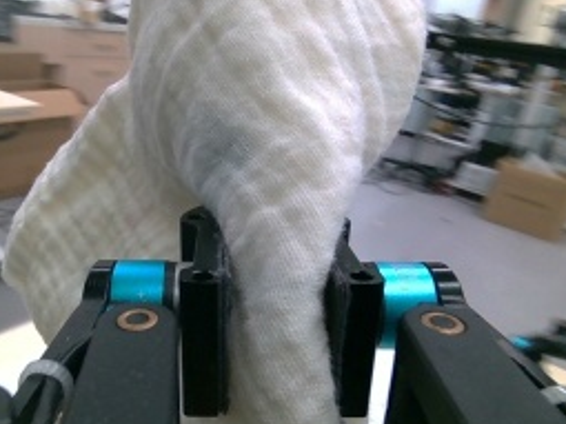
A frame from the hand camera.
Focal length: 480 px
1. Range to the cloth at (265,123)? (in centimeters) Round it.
9 centimeters
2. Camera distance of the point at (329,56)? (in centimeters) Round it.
10 centimeters
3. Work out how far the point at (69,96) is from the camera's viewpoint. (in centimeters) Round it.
231 centimeters
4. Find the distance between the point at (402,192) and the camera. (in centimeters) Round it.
342 centimeters
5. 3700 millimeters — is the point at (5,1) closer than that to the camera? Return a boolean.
true
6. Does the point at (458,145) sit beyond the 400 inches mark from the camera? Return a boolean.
false
